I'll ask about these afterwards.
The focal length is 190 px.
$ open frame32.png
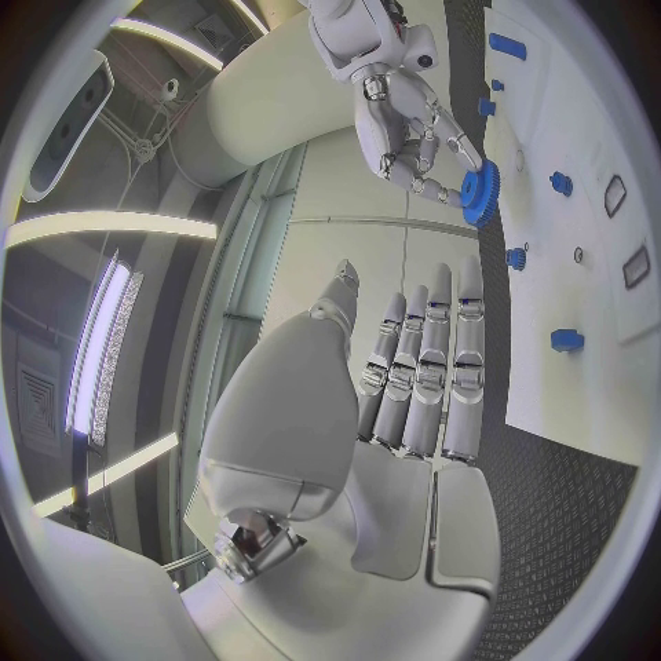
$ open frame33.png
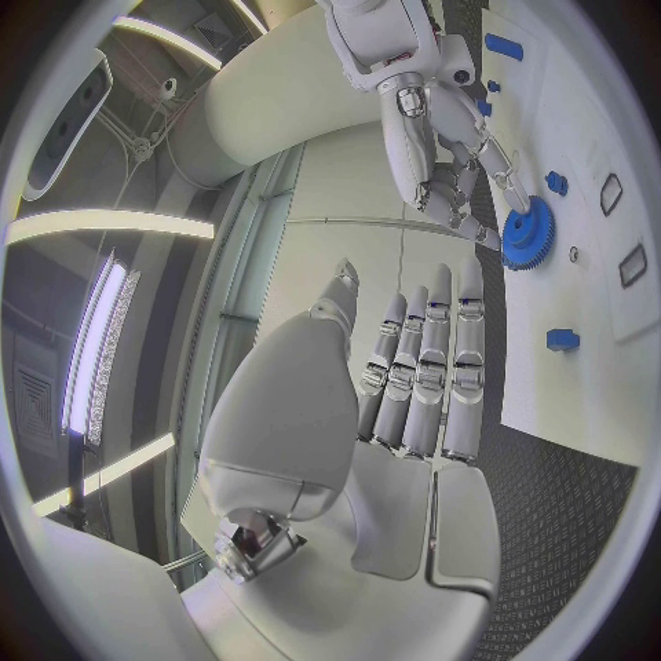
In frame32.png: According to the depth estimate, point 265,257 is 6ft from the camera.
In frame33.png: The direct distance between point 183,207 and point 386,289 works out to 7ft.
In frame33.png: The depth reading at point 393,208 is 3ft.
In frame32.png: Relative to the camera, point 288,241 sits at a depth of 4ft.
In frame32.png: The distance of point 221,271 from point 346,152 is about 5ft.
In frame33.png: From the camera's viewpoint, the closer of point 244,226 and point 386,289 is point 386,289.
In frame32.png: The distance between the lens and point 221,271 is 5ft.
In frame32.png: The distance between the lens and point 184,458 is 5ft.
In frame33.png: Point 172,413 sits 4ft from the camera.
